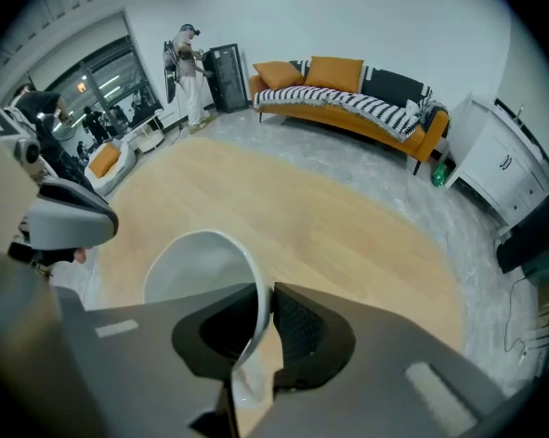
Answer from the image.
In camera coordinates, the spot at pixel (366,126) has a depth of 31.0 in.
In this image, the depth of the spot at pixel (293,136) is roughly 46.8 in.
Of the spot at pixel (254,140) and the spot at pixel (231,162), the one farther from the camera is the spot at pixel (254,140).
